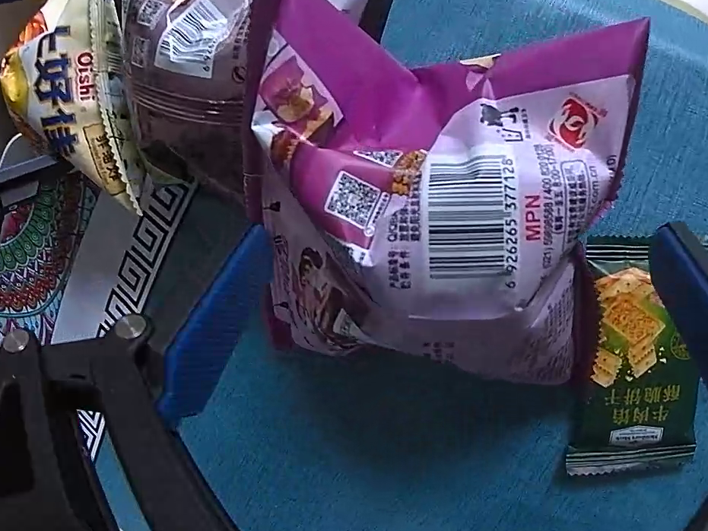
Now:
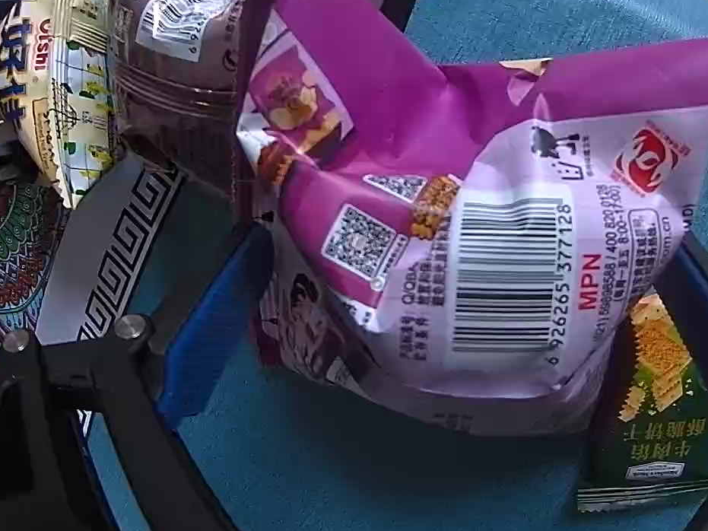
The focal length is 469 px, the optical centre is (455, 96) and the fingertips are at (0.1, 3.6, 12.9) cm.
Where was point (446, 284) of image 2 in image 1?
[420, 224]
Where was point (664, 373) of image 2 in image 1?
[638, 341]
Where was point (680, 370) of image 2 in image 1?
[652, 339]
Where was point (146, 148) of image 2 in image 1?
[164, 158]
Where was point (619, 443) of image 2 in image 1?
[601, 408]
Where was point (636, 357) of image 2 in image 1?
[610, 324]
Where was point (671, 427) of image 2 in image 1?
[648, 392]
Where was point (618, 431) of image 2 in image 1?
[598, 396]
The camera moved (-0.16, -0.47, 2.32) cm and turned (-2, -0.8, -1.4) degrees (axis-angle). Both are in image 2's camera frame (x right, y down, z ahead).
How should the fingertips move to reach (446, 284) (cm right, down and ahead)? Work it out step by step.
In image 1: (420, 224)
Lens distortion: too large to triangulate
Depth by eye ≈ 6.8 cm
Right of the camera ≈ -0.1 cm
Down from the camera ≈ 2.9 cm
Offset = (right, down, depth) - fingertips = (-0.1, 2.9, 6.8) - (0.1, 3.6, 12.9) = (-0.2, -0.7, -6.1) cm
Between the fingers? no
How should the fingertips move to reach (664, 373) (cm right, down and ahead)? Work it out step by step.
In image 1: (638, 341)
Lens distortion: too large to triangulate
Depth by eye ≈ 11.5 cm
Right of the camera ≈ 6.4 cm
Down from the camera ≈ 8.5 cm
Offset = (right, down, depth) - fingertips = (6.4, 8.5, 11.5) - (0.1, 3.6, 12.9) = (6.3, 4.9, -1.4) cm
Between the fingers? no
